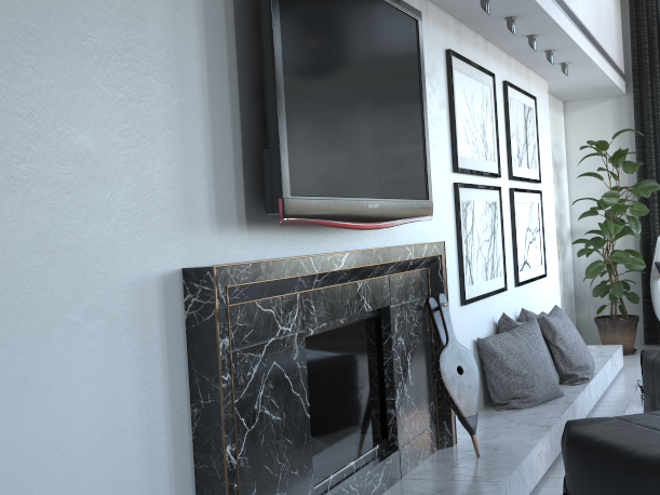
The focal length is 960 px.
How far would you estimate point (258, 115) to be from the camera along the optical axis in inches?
96.1

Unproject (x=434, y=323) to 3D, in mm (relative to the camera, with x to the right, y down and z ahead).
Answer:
(382, 278, 3474)

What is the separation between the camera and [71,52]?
1.79 m

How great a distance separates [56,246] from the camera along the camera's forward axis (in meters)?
1.73

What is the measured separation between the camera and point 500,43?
4805 millimetres

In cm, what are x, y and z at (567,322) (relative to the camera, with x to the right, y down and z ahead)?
(123, 39, 487)

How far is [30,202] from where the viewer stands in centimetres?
167

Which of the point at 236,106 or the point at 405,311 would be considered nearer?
the point at 236,106

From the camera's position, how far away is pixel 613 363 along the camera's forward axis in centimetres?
553

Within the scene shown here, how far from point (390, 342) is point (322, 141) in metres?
0.90

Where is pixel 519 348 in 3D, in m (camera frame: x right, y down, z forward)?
(0.85, 0.45, 4.25)

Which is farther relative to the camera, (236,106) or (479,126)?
(479,126)

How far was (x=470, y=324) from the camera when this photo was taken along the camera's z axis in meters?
4.15

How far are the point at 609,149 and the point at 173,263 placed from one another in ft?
18.7

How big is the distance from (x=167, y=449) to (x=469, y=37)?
2918mm

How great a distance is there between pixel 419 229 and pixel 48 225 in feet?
6.68

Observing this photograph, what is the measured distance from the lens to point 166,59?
2.07 m

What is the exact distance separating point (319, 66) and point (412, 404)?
1.32 meters

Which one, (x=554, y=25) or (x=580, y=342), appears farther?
(x=580, y=342)

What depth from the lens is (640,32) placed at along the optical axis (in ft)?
22.7

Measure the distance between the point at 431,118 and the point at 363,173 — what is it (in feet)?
3.64

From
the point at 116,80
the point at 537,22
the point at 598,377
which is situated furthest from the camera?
the point at 598,377

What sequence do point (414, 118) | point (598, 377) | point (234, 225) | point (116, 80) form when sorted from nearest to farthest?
point (116, 80), point (234, 225), point (414, 118), point (598, 377)
